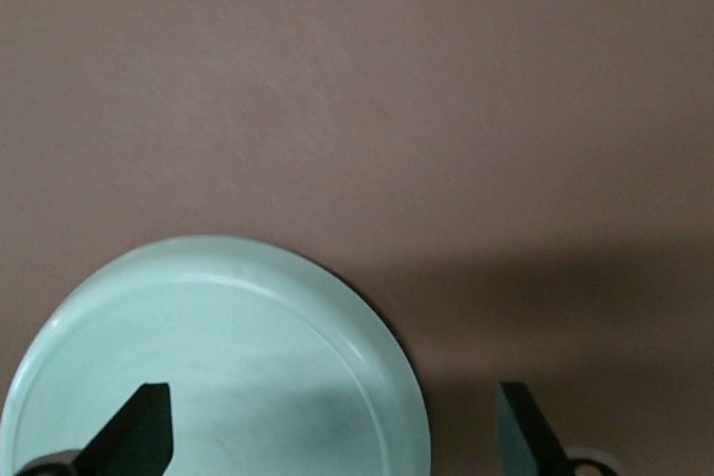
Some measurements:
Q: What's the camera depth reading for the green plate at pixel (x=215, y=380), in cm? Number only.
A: 21.9
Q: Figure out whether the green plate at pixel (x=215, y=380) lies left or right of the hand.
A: left
